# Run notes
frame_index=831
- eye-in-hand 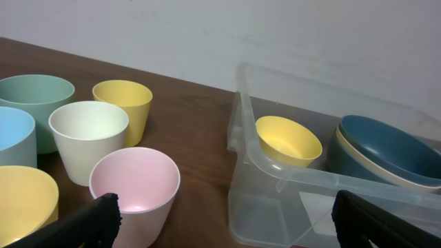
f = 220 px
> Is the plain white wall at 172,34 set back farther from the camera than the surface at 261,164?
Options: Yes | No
Yes
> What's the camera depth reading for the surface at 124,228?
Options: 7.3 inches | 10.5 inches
7.3 inches
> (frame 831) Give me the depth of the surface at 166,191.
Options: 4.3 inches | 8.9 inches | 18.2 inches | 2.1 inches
8.9 inches
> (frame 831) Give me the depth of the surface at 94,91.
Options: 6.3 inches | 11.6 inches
11.6 inches
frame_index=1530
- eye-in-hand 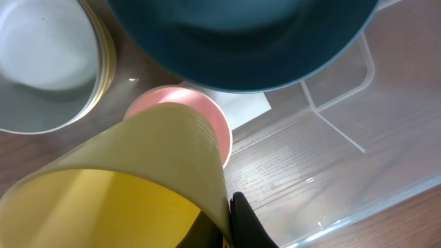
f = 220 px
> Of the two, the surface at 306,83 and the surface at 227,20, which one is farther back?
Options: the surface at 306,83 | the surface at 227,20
the surface at 306,83
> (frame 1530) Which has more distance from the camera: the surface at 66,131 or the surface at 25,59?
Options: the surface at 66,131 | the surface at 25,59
the surface at 66,131
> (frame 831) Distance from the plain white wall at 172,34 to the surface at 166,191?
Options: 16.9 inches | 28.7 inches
16.9 inches
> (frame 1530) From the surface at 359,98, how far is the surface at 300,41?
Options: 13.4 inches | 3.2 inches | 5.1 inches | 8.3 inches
5.1 inches
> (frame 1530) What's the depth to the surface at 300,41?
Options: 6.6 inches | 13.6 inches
6.6 inches
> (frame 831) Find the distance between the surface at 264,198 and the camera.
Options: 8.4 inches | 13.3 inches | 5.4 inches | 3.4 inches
8.4 inches
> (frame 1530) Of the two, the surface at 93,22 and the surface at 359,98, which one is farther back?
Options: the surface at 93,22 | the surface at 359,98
the surface at 359,98
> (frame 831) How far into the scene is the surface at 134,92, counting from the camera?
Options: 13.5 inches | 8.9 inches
13.5 inches
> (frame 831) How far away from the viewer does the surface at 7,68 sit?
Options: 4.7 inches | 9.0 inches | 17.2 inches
17.2 inches
